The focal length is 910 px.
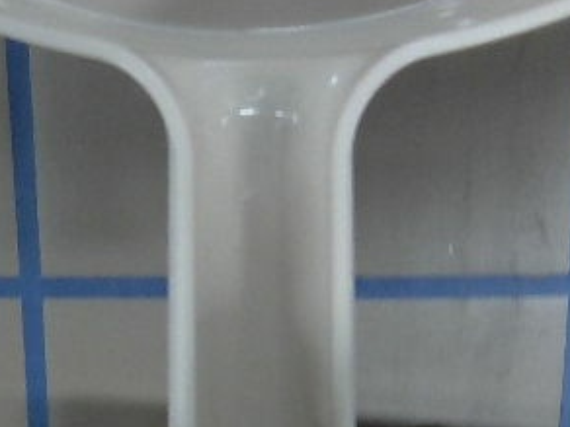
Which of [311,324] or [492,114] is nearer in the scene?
[311,324]

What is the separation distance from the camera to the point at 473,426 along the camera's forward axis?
41.1 centimetres

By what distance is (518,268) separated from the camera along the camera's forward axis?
1.317 ft

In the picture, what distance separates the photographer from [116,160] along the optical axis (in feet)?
1.26

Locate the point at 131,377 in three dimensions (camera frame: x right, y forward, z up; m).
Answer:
(-0.068, 0.400, -0.073)

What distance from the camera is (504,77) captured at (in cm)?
38.9

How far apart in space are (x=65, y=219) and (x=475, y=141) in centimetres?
17.6

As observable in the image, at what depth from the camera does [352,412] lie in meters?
0.15

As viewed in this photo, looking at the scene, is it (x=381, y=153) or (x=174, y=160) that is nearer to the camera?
(x=174, y=160)

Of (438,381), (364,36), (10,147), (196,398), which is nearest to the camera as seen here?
(196,398)

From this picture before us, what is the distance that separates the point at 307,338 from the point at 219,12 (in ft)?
0.28

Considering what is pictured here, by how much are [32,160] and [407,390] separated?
0.631ft

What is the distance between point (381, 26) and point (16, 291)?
0.25m

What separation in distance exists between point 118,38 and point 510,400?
0.30m

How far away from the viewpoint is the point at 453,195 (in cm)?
39.5

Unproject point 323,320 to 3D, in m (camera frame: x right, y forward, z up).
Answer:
(0.006, 0.150, -0.018)

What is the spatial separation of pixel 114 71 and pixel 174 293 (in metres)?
0.25

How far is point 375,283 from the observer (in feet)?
1.31

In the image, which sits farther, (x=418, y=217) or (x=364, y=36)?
(x=418, y=217)

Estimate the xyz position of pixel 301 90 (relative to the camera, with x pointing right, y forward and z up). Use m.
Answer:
(0.003, 0.156, 0.020)

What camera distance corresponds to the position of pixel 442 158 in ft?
1.29

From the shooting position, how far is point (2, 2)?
0.17m

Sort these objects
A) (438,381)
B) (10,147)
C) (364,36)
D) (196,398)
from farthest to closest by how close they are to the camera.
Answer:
(438,381) → (10,147) → (364,36) → (196,398)
